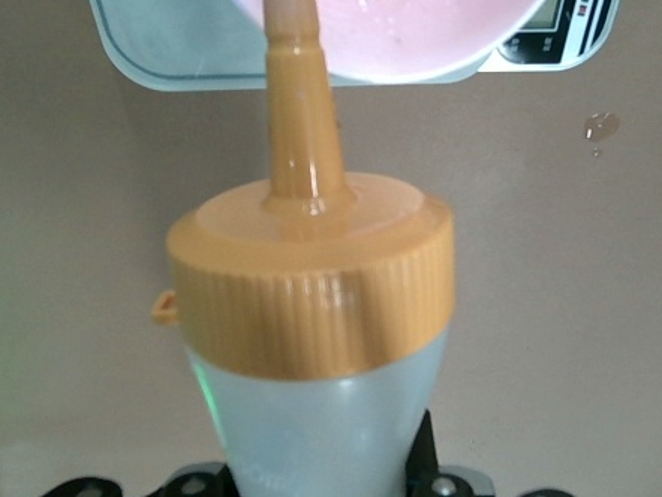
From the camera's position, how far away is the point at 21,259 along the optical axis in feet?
1.090

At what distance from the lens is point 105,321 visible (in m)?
0.369

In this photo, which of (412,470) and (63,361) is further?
(63,361)

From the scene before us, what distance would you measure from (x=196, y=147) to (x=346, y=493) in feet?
0.716

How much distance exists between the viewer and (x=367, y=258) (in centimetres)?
8.4

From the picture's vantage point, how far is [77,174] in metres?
0.295

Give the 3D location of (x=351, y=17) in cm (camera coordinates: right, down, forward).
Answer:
(0.5, -5.9, 14.7)

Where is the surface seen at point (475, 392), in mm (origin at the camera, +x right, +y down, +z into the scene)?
(112, 111, 441)

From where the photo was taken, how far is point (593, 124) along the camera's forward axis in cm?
28.3

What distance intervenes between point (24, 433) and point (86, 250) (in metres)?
0.201

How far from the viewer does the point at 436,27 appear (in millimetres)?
140

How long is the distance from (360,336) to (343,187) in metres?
0.029

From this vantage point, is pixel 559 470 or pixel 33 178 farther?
pixel 559 470

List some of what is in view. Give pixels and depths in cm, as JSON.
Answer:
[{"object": "orange nozzle cap", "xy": [309, 268], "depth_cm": 8.1}]

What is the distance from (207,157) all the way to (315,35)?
205 millimetres

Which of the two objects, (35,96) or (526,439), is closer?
(35,96)

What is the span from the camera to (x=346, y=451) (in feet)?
0.310

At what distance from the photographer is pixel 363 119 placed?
27.8 centimetres
